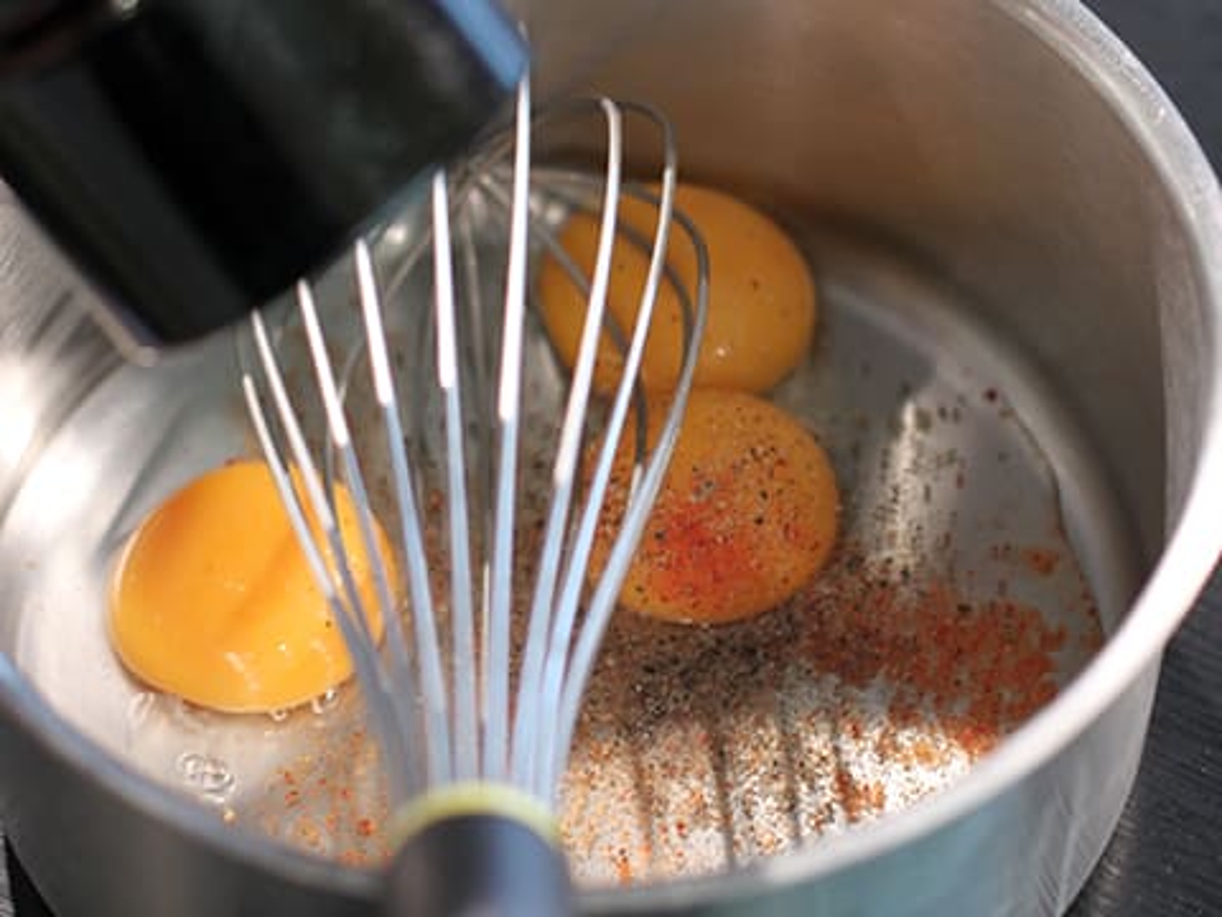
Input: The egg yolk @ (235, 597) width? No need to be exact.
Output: roughly 4 centimetres
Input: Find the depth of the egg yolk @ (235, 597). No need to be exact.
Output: Somewhere near 41 centimetres.
